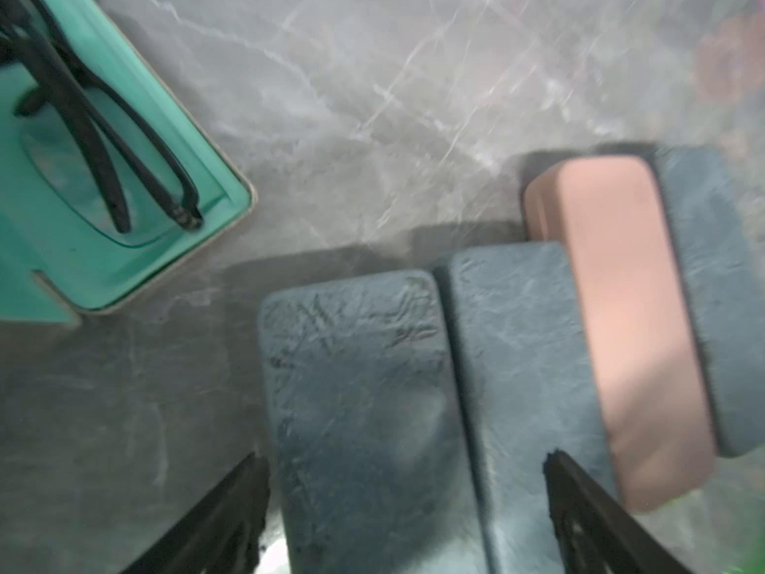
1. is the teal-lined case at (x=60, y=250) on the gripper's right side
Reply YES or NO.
NO
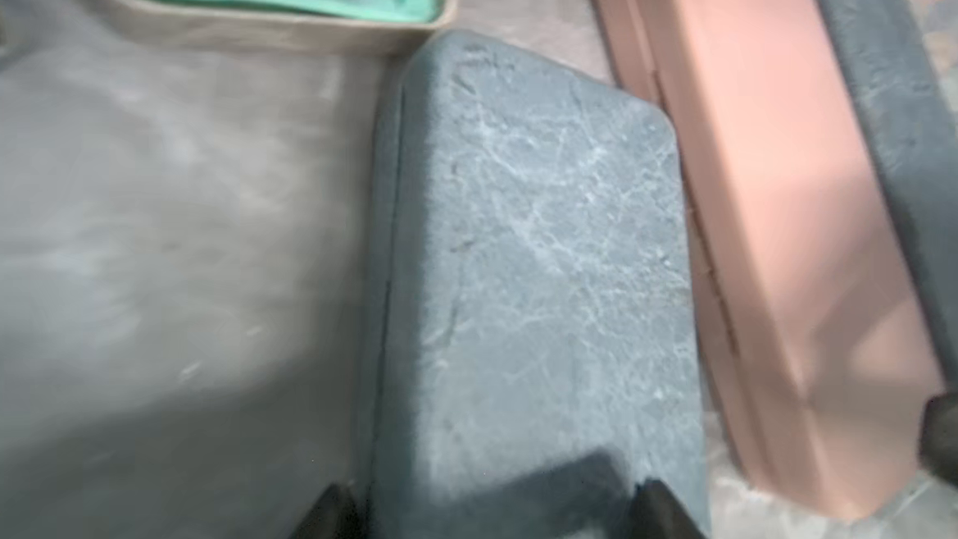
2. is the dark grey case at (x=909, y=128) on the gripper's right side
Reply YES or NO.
YES
